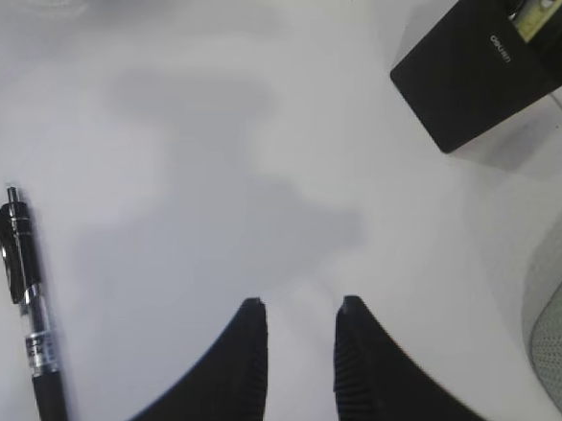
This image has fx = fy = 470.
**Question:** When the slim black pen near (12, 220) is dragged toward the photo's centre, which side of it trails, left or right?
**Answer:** left

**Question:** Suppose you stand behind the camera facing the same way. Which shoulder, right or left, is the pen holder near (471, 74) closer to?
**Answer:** right

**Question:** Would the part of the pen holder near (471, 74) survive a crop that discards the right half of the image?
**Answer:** no

